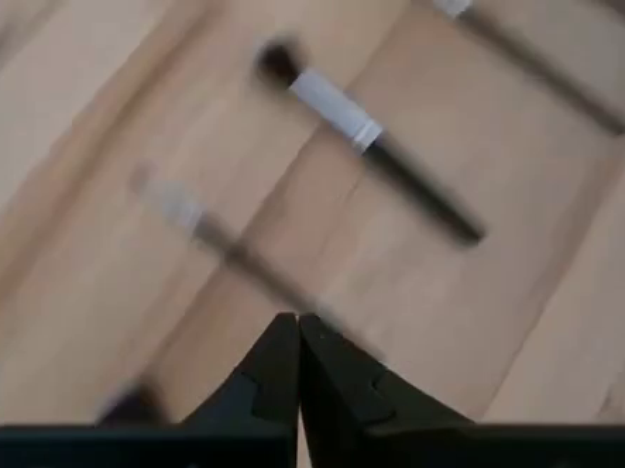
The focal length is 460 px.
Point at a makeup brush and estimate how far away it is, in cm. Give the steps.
Location: (298, 78)
Endpoints: (264, 48), (480, 240)
Span in the image = √((480 − 264)² + (240 − 48)²) = 289 px
Physical span ≈ 14.1 cm
Distance = focal length × physical span ÷ span in the image = 460 × 14.1 ÷ 289 = 22.4 cm
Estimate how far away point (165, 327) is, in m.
0.20
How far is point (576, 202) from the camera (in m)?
0.23
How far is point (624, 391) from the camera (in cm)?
21.9
